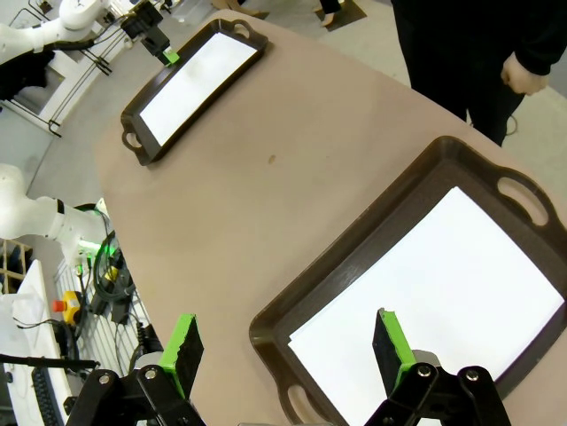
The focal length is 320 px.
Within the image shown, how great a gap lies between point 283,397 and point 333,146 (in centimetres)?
36.5

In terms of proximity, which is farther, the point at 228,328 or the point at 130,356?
the point at 130,356

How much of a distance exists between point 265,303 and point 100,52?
14.957 feet

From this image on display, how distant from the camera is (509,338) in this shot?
0.287m

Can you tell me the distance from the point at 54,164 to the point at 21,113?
3.513 feet

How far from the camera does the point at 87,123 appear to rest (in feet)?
10.348

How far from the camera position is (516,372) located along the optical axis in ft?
0.865

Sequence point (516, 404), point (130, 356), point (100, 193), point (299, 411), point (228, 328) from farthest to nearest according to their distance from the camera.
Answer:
1. point (100, 193)
2. point (130, 356)
3. point (228, 328)
4. point (299, 411)
5. point (516, 404)

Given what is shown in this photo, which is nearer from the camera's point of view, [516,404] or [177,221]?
[516,404]

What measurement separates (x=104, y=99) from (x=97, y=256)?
315.4cm

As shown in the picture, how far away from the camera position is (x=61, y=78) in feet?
10.927

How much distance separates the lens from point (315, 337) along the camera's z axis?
39.5 cm

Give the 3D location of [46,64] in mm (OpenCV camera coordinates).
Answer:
(-3143, -2087, 2972)

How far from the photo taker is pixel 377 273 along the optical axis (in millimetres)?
387

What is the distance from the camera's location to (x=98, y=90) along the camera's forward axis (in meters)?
3.363

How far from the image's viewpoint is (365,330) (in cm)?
37.0

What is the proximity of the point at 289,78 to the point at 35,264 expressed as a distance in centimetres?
120.4

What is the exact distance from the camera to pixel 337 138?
1.588 ft

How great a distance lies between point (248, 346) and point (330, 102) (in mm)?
410

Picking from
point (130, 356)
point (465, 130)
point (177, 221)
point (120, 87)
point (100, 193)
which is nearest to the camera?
point (465, 130)

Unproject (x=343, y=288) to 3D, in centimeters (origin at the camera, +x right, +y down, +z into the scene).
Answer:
(7.5, 8.4, 40.1)

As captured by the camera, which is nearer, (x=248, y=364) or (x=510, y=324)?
(x=510, y=324)

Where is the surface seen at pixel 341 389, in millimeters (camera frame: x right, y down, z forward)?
(70, 205, 356)
